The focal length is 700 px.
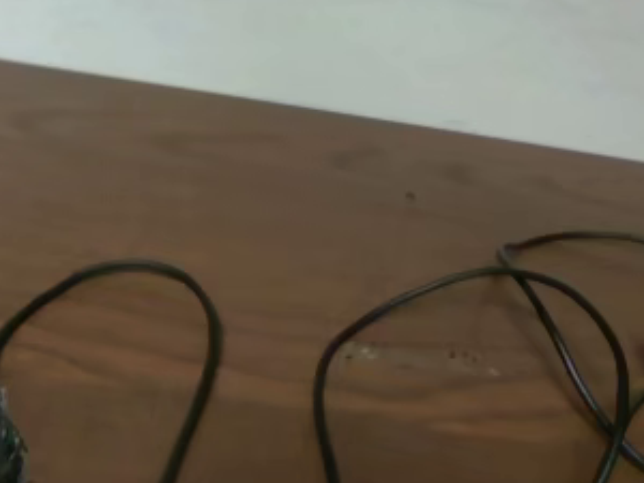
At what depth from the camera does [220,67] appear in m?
0.59

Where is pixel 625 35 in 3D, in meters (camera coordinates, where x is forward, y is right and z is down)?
(0.549, 0.248, -0.168)

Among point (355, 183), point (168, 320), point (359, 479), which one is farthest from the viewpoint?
point (355, 183)

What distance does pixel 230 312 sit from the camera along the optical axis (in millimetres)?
373

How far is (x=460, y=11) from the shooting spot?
548mm

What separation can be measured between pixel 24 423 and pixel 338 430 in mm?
133

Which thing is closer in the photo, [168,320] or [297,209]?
[168,320]

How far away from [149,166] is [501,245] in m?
0.25

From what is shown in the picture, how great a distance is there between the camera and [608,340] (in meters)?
0.40

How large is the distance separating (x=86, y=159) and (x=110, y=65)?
149 mm

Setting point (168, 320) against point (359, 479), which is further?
point (168, 320)

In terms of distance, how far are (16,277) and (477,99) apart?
0.39m

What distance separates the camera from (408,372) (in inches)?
13.92

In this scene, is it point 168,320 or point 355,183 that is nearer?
point 168,320

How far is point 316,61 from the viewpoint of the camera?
22.79 inches

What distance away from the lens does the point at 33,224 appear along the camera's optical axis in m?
0.41

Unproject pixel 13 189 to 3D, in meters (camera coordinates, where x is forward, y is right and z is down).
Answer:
(0.439, -0.191, -0.033)

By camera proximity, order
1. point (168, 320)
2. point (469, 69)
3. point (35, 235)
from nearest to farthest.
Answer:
1. point (168, 320)
2. point (35, 235)
3. point (469, 69)

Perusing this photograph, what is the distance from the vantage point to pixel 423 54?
569mm

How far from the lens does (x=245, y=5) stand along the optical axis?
0.56 metres

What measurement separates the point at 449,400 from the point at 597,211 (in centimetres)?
25.9

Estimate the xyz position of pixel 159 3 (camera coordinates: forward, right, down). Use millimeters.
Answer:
(562, -131, -194)

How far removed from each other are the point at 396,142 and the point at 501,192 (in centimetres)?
9.9
